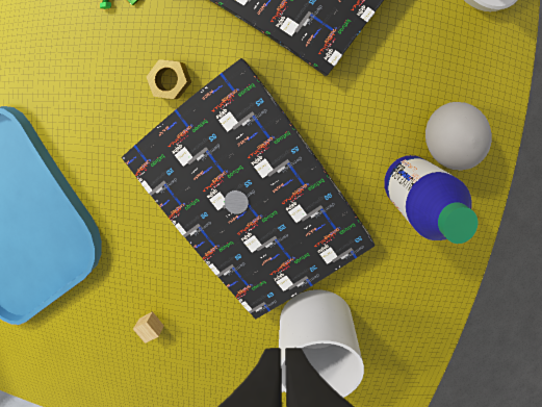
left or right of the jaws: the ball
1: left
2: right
2
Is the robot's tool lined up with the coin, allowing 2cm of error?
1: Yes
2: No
2
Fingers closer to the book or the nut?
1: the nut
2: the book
2
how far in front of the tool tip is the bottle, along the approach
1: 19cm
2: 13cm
1
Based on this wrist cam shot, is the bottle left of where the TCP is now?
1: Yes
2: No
2
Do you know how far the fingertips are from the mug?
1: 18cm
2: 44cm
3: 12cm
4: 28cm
4
